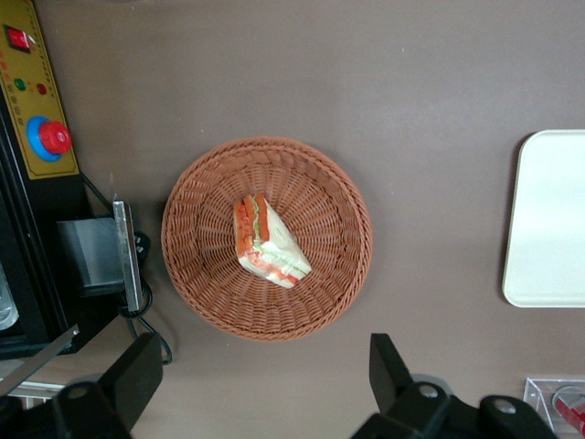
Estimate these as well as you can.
Physically, the triangular white-bread sandwich at (270, 241) is about 14.4 cm in length.
The depth of the flat cream-beige rectangular tray at (558, 219) is 52.2 cm.
The width across the round reddish-brown wicker basket at (210, 264) works out to 29.1 cm.
Of the triangular white-bread sandwich at (270, 241) and the round reddish-brown wicker basket at (210, 264), the more distant from the viewpoint is the round reddish-brown wicker basket.
